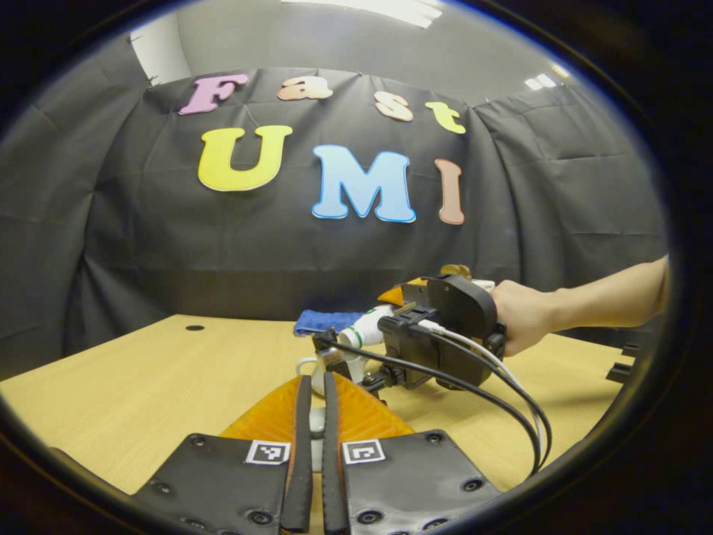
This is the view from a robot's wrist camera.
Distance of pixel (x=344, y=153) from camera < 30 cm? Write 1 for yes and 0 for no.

0

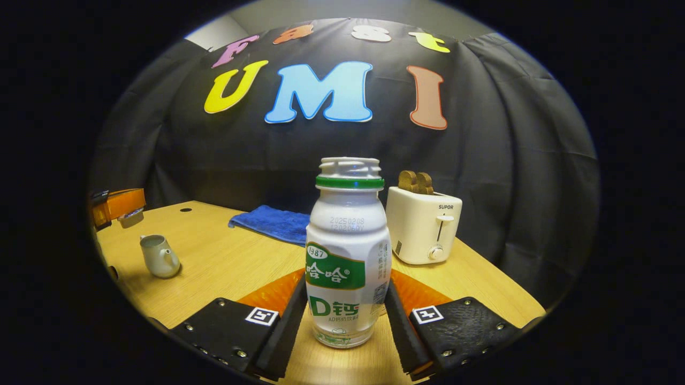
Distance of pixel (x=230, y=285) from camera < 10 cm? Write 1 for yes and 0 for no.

0

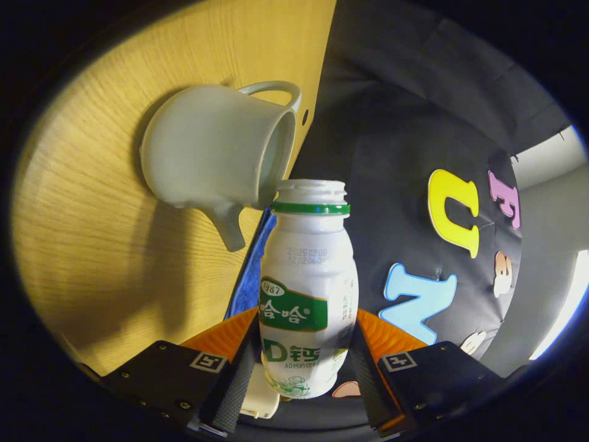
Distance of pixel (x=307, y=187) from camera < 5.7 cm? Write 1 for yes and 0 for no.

0

